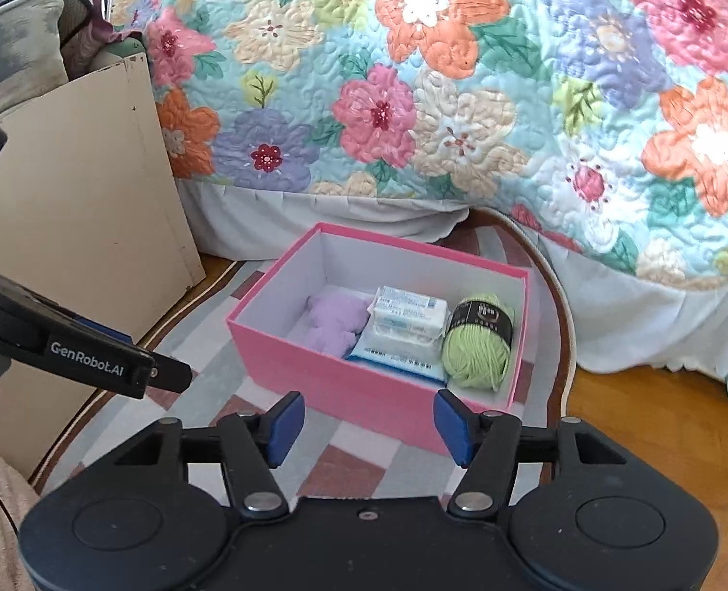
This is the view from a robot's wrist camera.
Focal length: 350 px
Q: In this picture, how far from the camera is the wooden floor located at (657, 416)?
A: Approximately 34.4 centimeters.
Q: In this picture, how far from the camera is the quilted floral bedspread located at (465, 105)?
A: Approximately 33.8 centimeters.
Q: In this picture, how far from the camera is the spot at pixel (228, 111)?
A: Approximately 44.2 centimeters.
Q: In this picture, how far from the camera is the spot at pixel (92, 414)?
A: Approximately 36.6 centimeters.
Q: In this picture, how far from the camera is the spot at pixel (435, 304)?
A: Approximately 39.7 centimeters.
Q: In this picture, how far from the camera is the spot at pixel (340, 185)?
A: Approximately 52.8 centimeters.
